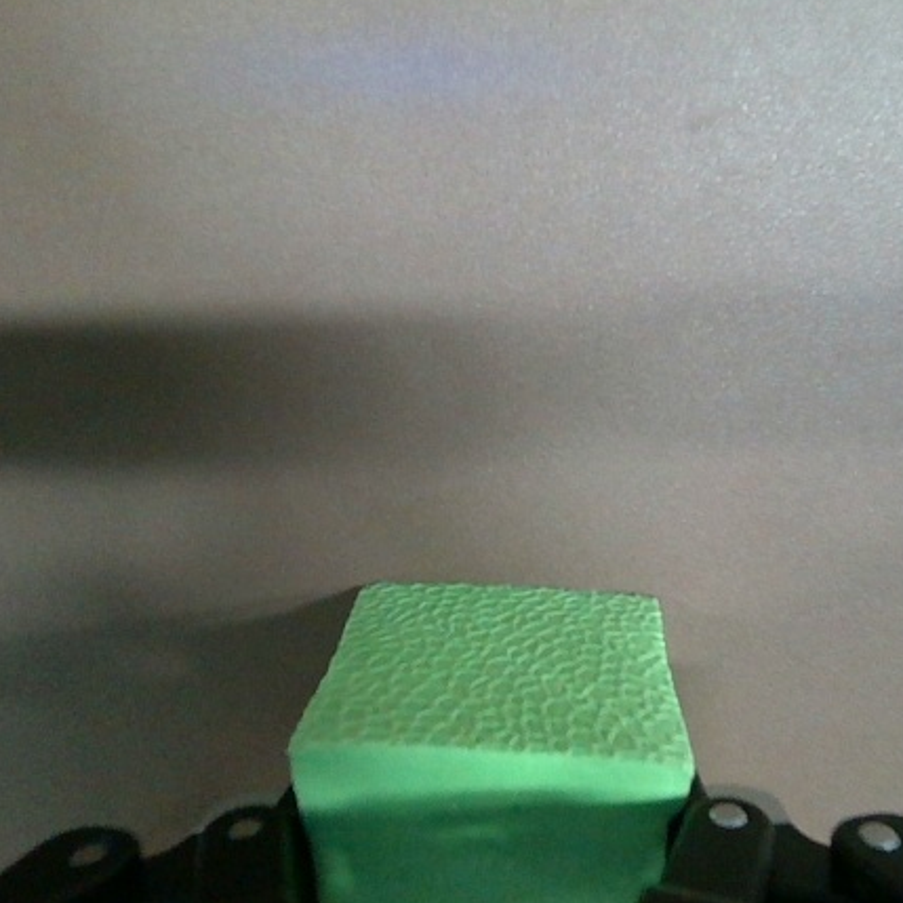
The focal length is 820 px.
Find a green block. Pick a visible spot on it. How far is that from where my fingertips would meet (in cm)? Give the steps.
Where the fingertips would meet: at (507, 737), depth ≈ 16.4 cm
Green block: at (493, 763), depth ≈ 11.1 cm
Forward = object depth - fingertip depth = 11.1 - 16.4 = -5.3 cm
Right of the fingertips ≈ 0.2 cm
Down from the fingertips ≈ -1.6 cm
Straight-line distance = √(forward² + right² + down²) = √((-5.3)² + 0.2² + (-1.6)²) = 5.5 cm
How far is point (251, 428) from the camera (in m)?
0.157
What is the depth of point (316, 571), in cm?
16.4
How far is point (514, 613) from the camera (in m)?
0.153
